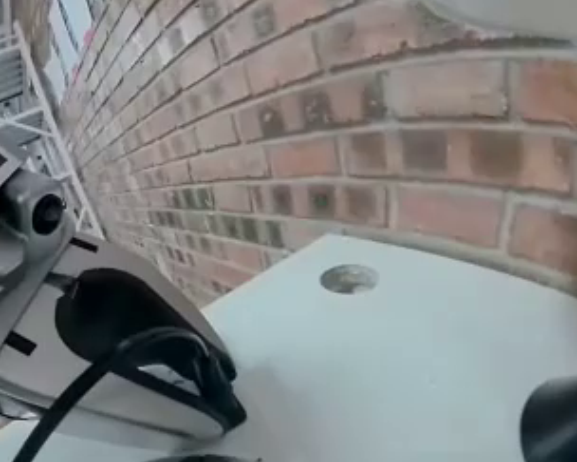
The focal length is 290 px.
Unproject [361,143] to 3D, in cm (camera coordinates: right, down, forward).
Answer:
(8.2, -9.8, 33.6)

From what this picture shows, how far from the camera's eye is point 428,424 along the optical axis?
134 mm

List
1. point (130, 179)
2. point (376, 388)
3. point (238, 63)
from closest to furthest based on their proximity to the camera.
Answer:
point (376, 388), point (238, 63), point (130, 179)

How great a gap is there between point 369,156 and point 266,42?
7.53 inches

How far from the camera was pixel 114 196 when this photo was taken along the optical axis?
3.509ft

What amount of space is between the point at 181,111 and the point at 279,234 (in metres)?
0.31

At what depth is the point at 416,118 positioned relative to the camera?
0.937 feet

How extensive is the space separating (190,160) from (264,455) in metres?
0.56

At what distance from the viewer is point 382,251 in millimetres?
335

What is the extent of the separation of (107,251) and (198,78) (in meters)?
0.43

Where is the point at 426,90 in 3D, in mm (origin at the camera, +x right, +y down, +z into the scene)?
(130, -132, 269)

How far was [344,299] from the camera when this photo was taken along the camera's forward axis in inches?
10.16

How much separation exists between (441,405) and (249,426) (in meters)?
0.11

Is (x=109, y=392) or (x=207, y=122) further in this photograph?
(x=207, y=122)

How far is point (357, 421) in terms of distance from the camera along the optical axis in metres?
0.14

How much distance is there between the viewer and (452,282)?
26.2 cm

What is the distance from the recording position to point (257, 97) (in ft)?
1.33

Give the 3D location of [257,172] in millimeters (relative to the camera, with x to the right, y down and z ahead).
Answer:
(-47, -94, 464)

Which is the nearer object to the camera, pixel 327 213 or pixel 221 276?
pixel 327 213

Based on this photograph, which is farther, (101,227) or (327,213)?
(101,227)

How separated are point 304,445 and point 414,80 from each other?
31.1 cm

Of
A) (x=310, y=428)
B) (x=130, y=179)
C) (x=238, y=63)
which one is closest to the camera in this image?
(x=310, y=428)

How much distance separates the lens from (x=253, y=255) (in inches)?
21.73
